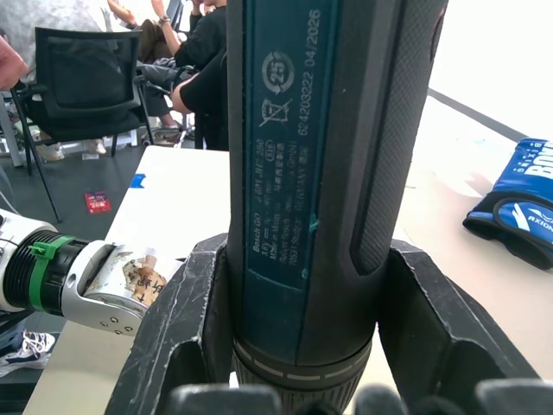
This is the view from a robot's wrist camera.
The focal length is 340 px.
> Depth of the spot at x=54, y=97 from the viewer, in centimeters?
About 129.1 cm.
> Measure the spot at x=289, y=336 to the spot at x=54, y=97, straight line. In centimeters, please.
About 156.0 cm.
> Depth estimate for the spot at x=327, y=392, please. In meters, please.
0.077 m.
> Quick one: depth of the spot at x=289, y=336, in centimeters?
About 7.1 cm from the camera.
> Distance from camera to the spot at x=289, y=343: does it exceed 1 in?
yes
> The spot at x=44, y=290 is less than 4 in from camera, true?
no
